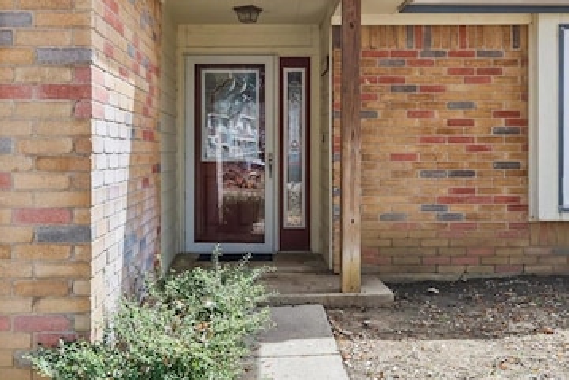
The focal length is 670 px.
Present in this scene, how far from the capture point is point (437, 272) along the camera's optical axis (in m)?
6.23

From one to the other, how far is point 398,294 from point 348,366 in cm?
178

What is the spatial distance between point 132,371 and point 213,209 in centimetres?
438

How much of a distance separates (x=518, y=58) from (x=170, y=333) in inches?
174

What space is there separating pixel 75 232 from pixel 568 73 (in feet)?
15.3

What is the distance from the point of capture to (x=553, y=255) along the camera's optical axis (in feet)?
20.6

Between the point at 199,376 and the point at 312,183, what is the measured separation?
14.3ft

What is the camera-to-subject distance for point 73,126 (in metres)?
2.94

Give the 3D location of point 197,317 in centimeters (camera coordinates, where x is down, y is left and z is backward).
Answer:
(64, 44, -337)

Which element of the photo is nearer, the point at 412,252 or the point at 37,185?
the point at 37,185

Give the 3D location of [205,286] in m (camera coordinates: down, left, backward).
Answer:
(0.51, 0.42, -3.58)

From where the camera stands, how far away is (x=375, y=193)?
242 inches

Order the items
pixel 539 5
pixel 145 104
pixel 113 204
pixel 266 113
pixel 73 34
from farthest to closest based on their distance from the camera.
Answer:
pixel 266 113, pixel 539 5, pixel 145 104, pixel 113 204, pixel 73 34

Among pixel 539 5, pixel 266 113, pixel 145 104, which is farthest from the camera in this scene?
pixel 266 113

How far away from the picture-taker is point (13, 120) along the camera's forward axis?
9.53 ft

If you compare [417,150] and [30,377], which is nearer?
[30,377]

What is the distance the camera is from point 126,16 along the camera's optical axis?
3.78m

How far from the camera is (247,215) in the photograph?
7.05m

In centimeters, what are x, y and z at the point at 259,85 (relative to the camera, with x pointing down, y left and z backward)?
(-110, 26, -693)

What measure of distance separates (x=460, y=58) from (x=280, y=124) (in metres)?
1.93

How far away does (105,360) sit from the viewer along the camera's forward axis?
2.78m

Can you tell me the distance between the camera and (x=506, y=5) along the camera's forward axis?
5690 millimetres

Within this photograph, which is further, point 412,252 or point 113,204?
point 412,252
